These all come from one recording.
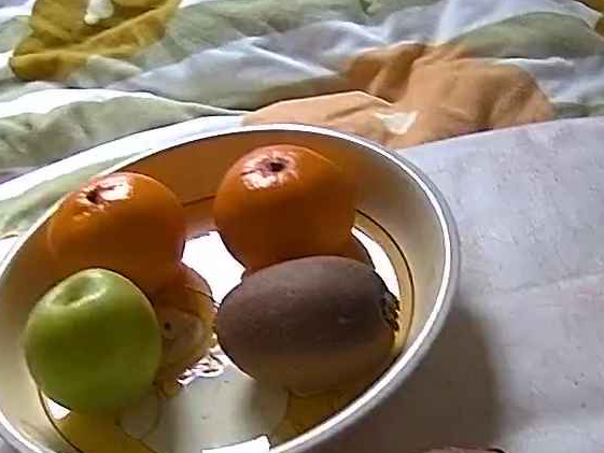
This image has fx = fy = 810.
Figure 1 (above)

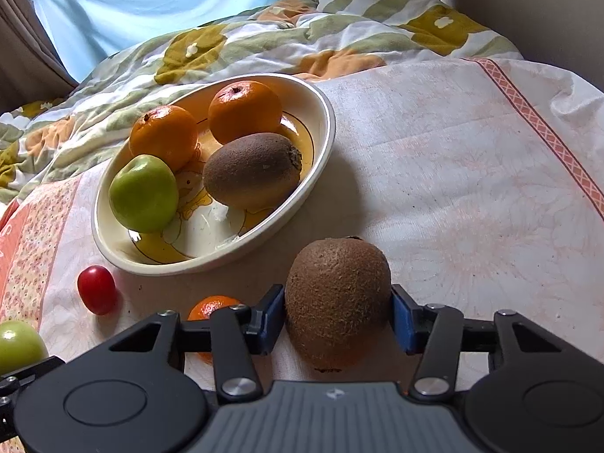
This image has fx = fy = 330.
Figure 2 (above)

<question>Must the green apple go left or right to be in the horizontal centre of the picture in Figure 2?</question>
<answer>right</answer>
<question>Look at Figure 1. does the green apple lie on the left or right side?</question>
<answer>left</answer>
